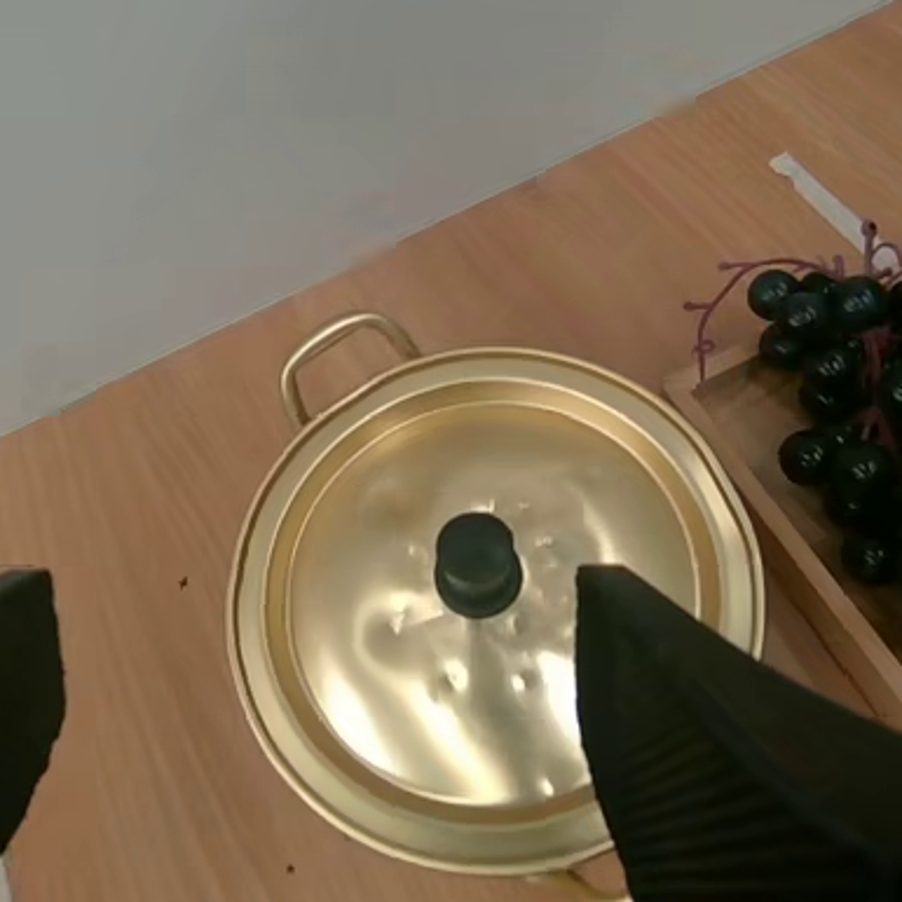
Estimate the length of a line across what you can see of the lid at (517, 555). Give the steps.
Actual size ≈ 16.8 cm
Edge pixels: (321, 809), (646, 391)
Size in the image = √((646 - 321)² + (809 - 391)²) = 529 px
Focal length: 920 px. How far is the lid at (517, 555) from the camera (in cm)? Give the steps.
Distance from the camera = focal length × actual size / size in the image = 920 × 16.8 / 529 = 29.2 cm
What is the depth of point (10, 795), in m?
0.10
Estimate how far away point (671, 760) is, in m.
0.09
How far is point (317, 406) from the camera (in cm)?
42.1
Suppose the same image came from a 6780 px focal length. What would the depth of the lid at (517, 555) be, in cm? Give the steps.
Distance from the camera = focal length × actual size / size in the image = 6780 × 16.8 / 529 = 215.3 cm
